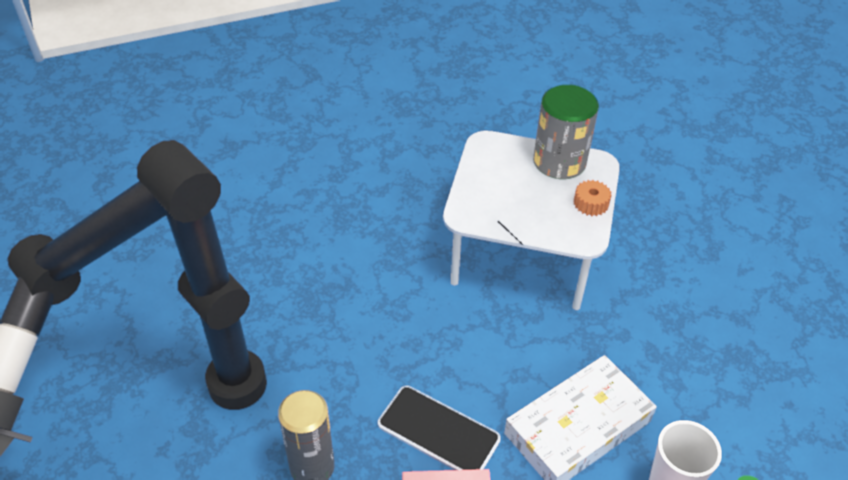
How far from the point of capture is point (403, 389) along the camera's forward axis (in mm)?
1114

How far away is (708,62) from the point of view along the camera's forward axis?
1.59 meters

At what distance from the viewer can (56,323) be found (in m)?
1.18

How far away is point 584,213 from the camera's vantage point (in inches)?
45.46

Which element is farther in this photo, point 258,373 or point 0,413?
point 258,373

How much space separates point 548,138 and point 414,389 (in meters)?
0.37

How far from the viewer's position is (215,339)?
1010mm

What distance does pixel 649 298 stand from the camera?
1228 millimetres

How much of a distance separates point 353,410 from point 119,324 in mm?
346

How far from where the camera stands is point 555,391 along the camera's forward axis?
1.08 metres

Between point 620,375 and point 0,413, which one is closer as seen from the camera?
point 0,413

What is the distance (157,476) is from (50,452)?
13.7cm

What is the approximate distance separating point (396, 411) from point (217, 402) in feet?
0.73

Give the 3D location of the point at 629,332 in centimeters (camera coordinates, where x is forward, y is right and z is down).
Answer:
(118.8, 27.7, 12.5)

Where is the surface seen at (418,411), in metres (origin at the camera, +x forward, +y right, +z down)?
(1.093, -0.007, 0.213)

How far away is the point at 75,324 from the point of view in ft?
3.88

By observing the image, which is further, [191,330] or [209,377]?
[191,330]
